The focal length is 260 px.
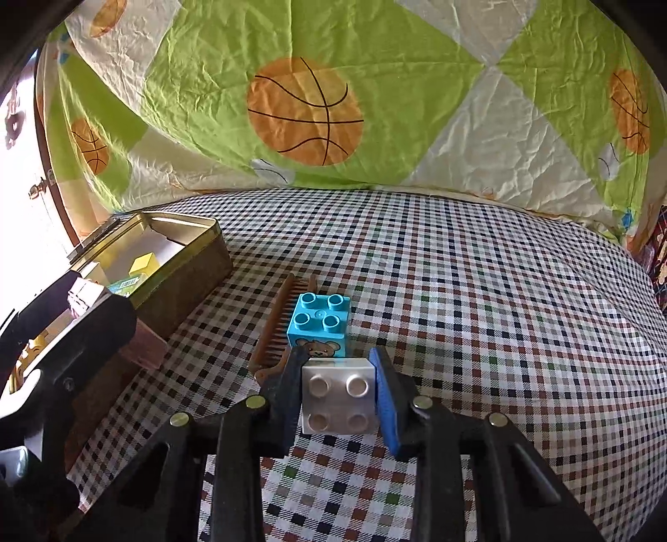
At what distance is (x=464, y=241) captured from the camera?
25.4 centimetres

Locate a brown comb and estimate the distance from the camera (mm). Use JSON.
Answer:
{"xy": [277, 323], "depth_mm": 169}

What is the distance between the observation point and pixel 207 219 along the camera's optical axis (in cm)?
21.7

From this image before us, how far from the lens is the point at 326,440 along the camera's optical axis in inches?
4.78

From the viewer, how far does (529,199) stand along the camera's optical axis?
0.930ft

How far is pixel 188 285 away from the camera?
19.0 centimetres

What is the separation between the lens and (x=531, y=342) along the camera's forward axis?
153mm

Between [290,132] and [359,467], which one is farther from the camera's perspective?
[290,132]

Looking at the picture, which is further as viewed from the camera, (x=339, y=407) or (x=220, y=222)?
(x=220, y=222)

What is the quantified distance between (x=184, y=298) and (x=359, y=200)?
25.5 centimetres

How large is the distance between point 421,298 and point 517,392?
0.349 ft

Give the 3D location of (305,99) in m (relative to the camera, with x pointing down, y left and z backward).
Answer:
(-0.236, 0.039, -0.257)

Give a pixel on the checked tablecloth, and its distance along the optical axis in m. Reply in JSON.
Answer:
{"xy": [480, 317], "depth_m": 0.176}

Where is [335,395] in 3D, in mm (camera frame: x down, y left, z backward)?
(46, 0, -102)

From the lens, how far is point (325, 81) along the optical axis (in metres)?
0.238

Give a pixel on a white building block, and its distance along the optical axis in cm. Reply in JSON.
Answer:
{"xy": [339, 401], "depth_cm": 10.2}

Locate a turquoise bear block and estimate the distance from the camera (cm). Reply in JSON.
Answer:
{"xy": [319, 329], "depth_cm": 13.3}

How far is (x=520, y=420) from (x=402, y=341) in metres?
0.100

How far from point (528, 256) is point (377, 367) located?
0.808 ft

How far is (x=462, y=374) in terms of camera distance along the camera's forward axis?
0.145 m

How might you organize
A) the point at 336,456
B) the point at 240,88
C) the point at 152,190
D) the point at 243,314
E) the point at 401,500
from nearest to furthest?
the point at 401,500, the point at 336,456, the point at 243,314, the point at 240,88, the point at 152,190
